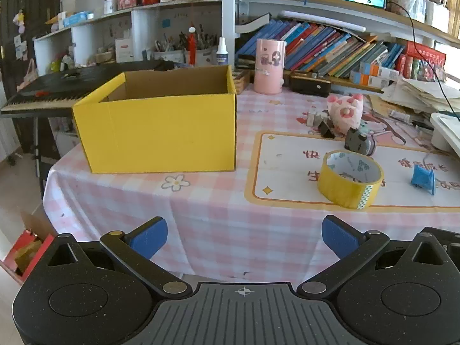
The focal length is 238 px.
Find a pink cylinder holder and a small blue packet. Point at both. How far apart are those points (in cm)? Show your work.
Pink cylinder holder: at (270, 66), depth ≈ 62.8 cm
Small blue packet: at (422, 178), depth ≈ 31.1 cm
Offset across the image ≈ 37.0 cm
Depth offset = 62.8 - 31.1 = 31.7 cm
Straight-line distance = √(offset across the image² + depth offset²) = √(37.0² + 31.7²) = 48.7 cm
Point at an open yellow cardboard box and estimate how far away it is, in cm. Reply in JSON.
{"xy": [158, 129], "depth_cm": 29.8}
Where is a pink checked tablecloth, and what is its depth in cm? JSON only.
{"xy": [212, 206], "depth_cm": 29.0}
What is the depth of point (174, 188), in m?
0.311
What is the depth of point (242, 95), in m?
0.653
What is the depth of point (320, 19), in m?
0.681
